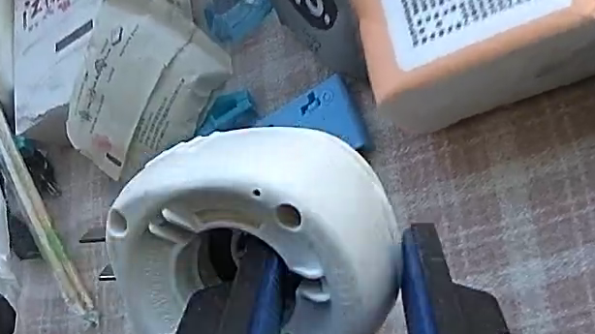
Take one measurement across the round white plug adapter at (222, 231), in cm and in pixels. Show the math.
Actual span ~ 5.6 cm
Endpoints: (121, 193), (396, 298)
Span in pixels = sqrt((396 - 121)**2 + (298 - 193)**2) = 294 px
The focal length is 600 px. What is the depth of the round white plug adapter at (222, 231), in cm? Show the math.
Depth = focal length * actual span / span in pixels = 600 * 5.6 / 294 = 11.4 cm
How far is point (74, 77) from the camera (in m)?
0.298
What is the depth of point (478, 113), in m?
0.229
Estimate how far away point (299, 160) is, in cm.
11.0
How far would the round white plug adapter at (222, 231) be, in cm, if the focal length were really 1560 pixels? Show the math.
Depth = focal length * actual span / span in pixels = 1560 * 5.6 / 294 = 29.7 cm
